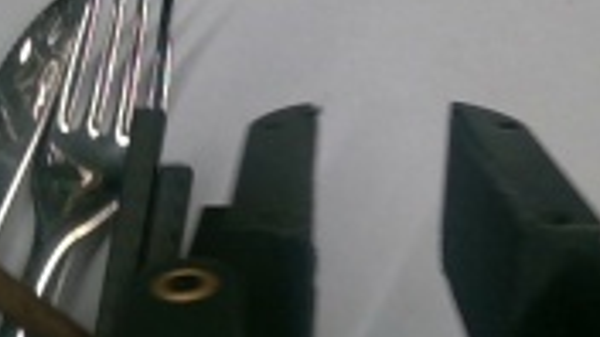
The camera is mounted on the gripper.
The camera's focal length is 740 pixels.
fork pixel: (103, 97)
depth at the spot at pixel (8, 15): 17.7 cm
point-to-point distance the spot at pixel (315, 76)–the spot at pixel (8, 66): 6.9 cm
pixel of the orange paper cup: orange paper cup not found
